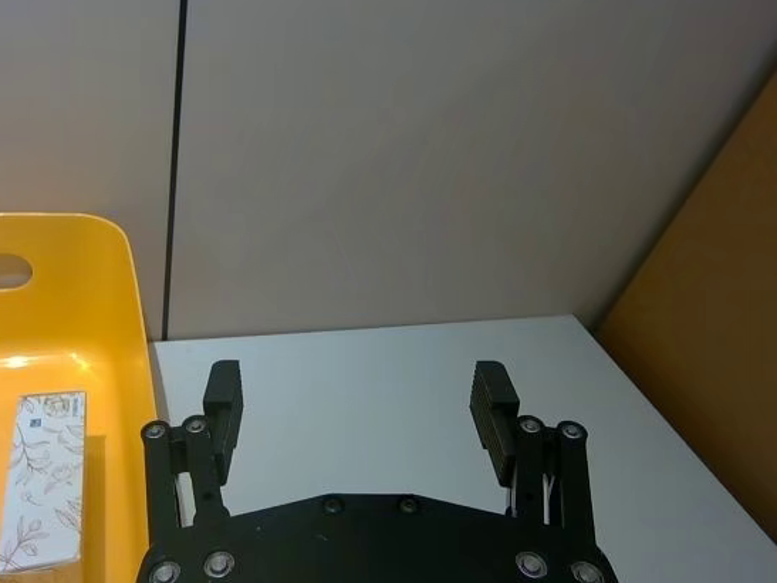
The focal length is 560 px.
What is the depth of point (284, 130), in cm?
35.9
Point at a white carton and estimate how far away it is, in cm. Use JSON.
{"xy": [40, 545], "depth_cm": 24.8}
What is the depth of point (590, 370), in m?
0.526
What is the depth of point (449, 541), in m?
0.112
